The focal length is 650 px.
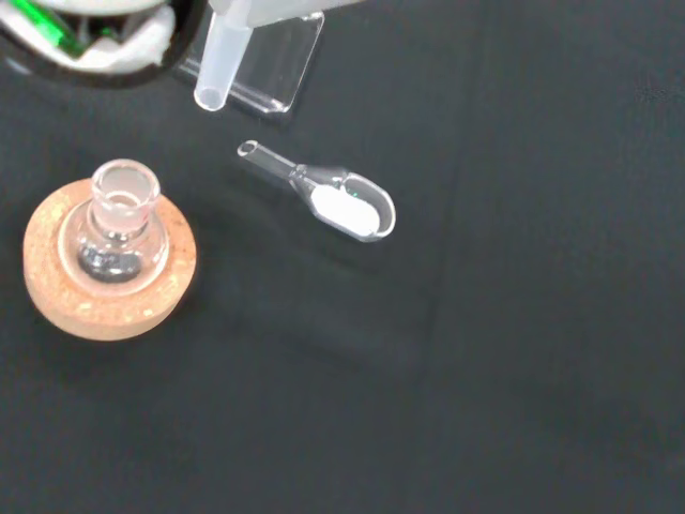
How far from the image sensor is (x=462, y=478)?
1.273ft

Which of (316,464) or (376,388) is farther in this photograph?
(376,388)

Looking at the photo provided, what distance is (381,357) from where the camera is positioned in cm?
39.5

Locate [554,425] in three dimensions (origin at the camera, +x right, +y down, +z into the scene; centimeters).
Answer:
(13.7, 11.0, 43.1)

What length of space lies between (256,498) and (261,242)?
5.62 inches

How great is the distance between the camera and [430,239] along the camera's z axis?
0.444 m

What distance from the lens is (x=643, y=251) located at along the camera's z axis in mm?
533

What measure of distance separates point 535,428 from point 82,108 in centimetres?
33.7

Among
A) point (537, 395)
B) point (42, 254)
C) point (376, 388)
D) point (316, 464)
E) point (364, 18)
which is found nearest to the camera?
point (42, 254)

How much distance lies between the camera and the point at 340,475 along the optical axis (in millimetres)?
357

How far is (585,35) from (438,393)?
39.3 cm

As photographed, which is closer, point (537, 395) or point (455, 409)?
point (455, 409)

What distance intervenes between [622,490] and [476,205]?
0.215m

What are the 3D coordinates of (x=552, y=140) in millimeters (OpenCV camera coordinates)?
(169, -96, 535)

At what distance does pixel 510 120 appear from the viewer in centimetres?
52.3

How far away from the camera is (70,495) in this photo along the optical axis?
11.84 inches

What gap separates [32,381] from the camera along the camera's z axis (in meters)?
0.311

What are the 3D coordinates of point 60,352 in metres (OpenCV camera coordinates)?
(-0.139, 0.046, 0.321)

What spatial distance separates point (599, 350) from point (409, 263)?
0.159 metres

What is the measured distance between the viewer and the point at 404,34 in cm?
50.7

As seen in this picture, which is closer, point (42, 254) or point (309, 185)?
point (42, 254)

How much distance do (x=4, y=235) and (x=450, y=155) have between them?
0.296 metres

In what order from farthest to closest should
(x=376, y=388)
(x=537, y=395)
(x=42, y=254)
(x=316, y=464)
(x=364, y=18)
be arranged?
1. (x=364, y=18)
2. (x=537, y=395)
3. (x=376, y=388)
4. (x=316, y=464)
5. (x=42, y=254)
